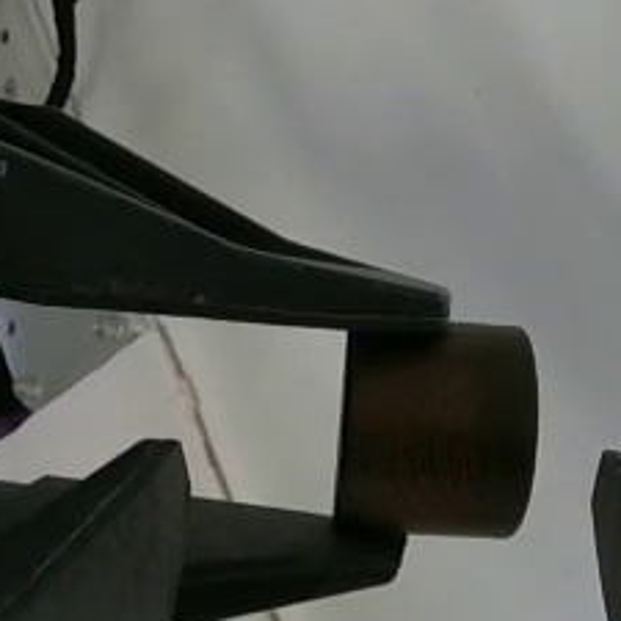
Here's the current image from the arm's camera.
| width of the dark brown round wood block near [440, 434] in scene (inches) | 1 |
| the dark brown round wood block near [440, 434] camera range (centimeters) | 16 |
